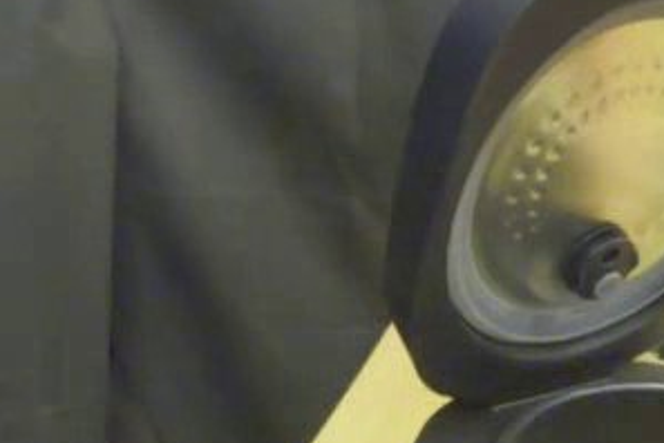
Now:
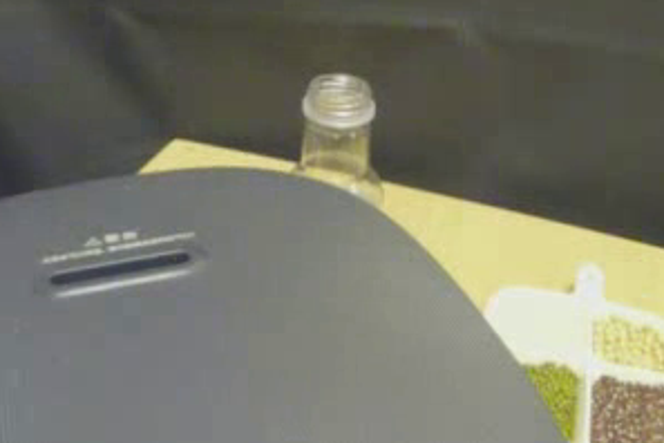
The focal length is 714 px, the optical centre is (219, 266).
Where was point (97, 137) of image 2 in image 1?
[323, 326]
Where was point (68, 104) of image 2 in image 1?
[297, 291]
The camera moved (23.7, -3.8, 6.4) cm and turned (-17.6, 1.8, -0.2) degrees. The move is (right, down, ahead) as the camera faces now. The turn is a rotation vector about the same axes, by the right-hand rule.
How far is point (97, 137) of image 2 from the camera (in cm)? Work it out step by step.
Same point in image 1: (323, 326)
Lens distortion: too large to triangulate
Depth ≈ 77.4 cm
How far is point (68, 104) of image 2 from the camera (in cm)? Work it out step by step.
Same point in image 1: (297, 291)
Lens distortion: too large to triangulate
Depth ≈ 75.5 cm
